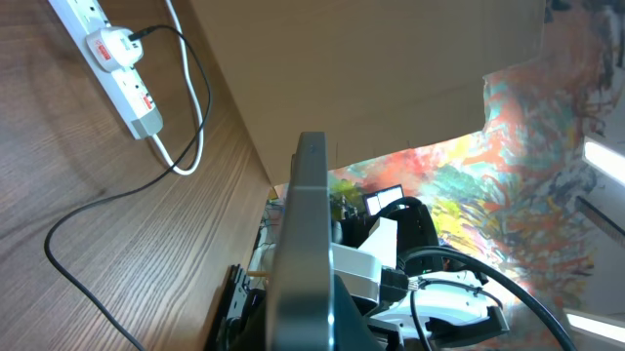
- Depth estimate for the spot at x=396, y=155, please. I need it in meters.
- 2.458 m
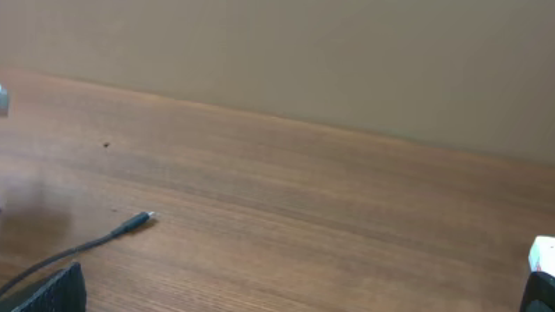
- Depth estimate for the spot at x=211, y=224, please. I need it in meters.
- 0.427 m
